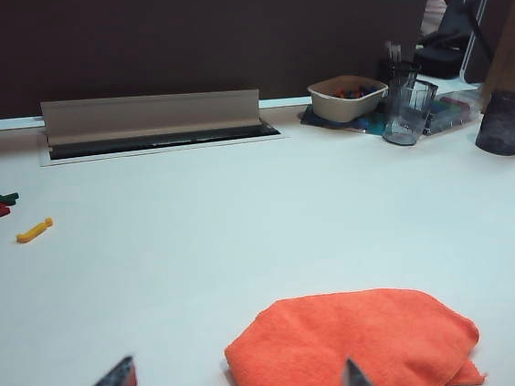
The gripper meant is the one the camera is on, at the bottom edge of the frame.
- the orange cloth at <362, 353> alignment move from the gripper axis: Right by 0.07 metres, then down by 0.17 metres.
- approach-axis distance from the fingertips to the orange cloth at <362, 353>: 0.16 metres.
